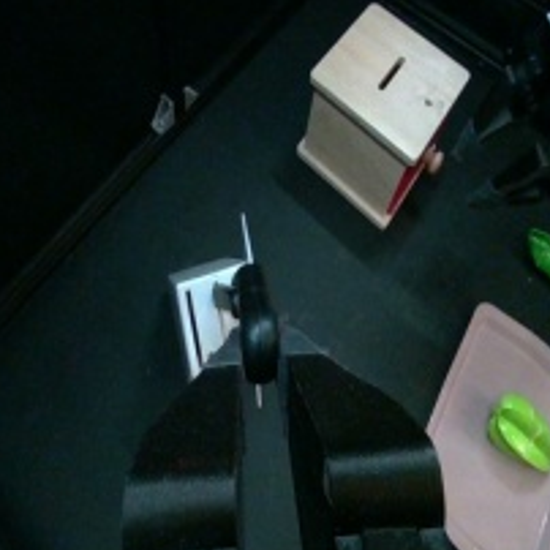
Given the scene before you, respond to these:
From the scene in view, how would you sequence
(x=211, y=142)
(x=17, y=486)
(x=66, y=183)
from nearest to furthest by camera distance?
(x=17, y=486), (x=66, y=183), (x=211, y=142)

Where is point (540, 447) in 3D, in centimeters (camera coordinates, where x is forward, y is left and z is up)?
(44.4, -26.9, -13.2)

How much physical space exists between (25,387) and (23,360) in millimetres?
25

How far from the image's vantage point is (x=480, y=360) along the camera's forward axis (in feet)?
1.641

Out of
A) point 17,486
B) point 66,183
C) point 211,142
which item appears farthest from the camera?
point 211,142

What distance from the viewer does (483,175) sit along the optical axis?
23.87 inches

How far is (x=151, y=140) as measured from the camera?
56.6 cm

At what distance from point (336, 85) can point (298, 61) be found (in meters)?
0.177

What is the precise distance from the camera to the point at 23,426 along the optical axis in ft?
1.410

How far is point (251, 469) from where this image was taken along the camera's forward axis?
17.22 inches

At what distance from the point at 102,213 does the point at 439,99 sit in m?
0.420

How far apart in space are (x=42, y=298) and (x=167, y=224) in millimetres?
160

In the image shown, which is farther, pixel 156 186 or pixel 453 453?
pixel 156 186

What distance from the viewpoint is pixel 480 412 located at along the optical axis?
478 mm

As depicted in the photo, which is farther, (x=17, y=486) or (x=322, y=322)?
(x=322, y=322)

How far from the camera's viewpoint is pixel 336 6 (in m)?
0.707

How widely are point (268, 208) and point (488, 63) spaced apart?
0.410m

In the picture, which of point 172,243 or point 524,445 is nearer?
point 524,445

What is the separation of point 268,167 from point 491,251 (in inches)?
11.83

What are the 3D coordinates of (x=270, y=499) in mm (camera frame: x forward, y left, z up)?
(429, 4, -170)

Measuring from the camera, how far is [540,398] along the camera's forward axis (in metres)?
0.488

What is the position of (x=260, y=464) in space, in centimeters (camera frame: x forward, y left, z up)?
(44.0, 1.6, -14.7)

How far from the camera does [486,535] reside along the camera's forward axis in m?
0.433
